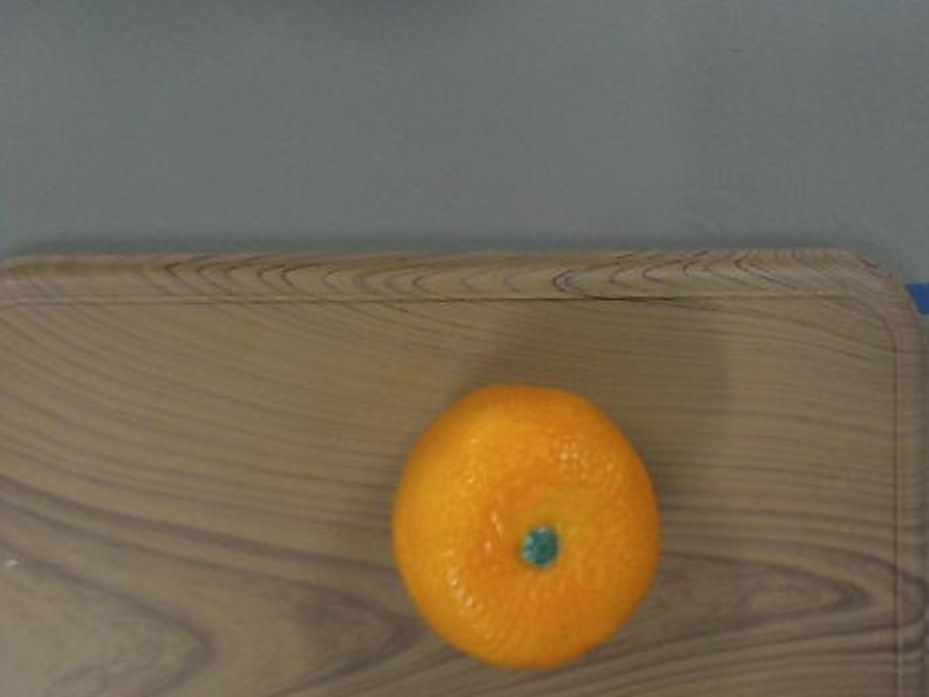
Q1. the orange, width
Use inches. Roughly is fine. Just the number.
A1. 3

